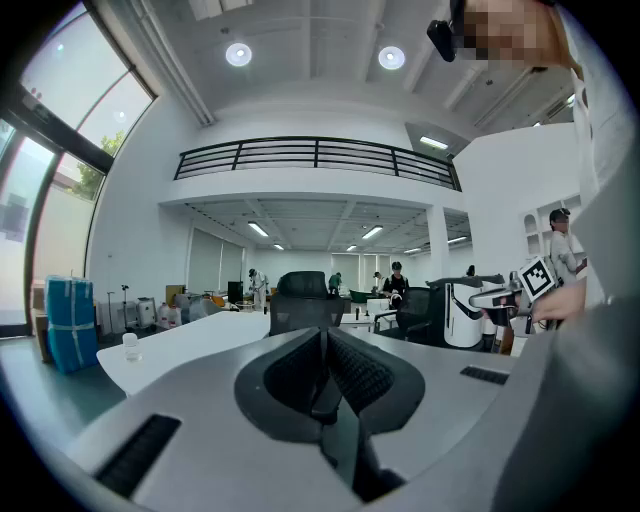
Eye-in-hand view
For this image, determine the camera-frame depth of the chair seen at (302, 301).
approximately 0.95 m
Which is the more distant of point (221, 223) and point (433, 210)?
point (221, 223)
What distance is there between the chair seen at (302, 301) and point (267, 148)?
approximately 2.87 m
